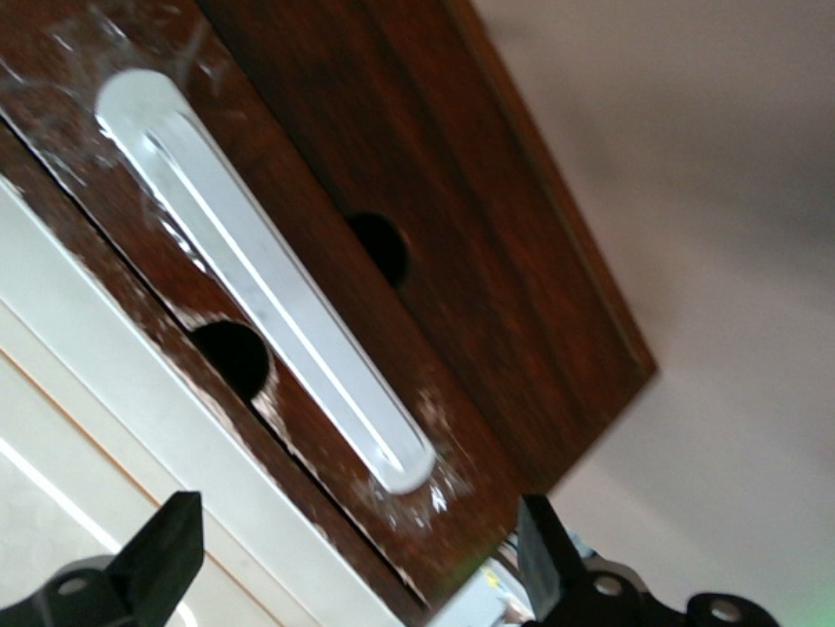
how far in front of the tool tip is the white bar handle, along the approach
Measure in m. 0.066 metres.
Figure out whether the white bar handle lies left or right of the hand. Left.
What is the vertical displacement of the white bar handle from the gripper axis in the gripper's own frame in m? Up by 0.051 metres.
